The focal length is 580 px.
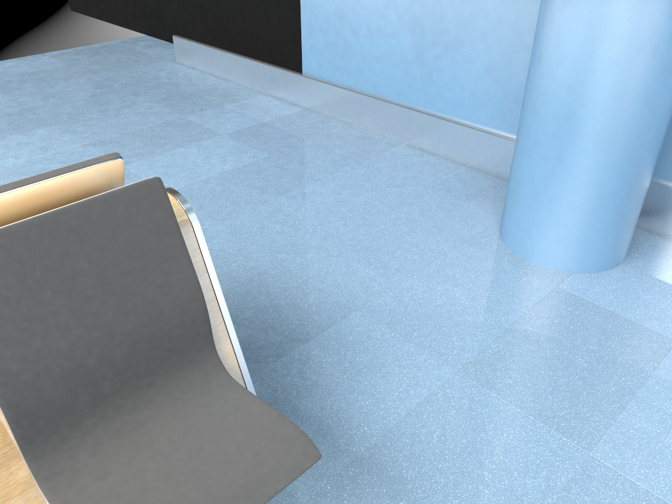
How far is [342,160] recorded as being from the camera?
363 centimetres

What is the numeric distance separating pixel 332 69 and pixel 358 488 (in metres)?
3.14

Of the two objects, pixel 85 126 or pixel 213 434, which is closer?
pixel 213 434

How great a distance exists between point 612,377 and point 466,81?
1954 mm

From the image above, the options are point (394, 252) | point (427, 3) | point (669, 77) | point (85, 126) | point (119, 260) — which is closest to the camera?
point (119, 260)

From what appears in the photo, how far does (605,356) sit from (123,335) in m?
1.70

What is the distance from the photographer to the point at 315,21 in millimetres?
4054

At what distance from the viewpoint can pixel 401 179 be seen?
3402mm

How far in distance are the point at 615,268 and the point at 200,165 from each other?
93.3 inches

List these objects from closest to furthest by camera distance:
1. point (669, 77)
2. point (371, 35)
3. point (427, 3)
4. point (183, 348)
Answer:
point (183, 348) < point (669, 77) < point (427, 3) < point (371, 35)

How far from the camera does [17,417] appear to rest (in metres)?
1.20

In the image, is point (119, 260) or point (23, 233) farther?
point (119, 260)

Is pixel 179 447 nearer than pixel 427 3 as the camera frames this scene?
Yes

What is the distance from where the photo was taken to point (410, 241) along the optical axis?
2826mm

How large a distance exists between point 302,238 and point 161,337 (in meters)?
1.49

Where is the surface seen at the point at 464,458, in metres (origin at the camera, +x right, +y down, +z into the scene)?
(0.39, 0.63, 1.77)

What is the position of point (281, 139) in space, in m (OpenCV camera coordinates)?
(-0.36, -0.76, 3.92)

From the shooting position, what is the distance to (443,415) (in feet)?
6.28

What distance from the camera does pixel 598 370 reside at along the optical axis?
209 cm

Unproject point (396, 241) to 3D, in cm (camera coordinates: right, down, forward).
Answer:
(29, -5, 283)

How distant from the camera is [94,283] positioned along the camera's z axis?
1.28 metres

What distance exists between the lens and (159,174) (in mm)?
3456

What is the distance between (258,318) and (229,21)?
3873mm
